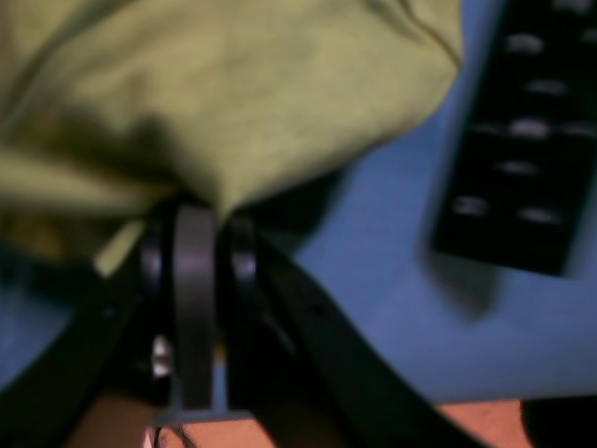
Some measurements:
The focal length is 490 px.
The spot at 426,351 is how far from the spot at 354,233 (centimetres)?
Answer:
around 4.4 centimetres
How far does the camera sit from the spot at 367,370 (centimetres)?
Answer:
around 6.9 centimetres
Is the distance from the camera to the spot at 444,201 smaller than the distance from the camera to the spot at 85,447?
Answer:
nope
Let me know the depth of the spot at 388,273. Use centimetres.
Answer:
around 16.5 centimetres
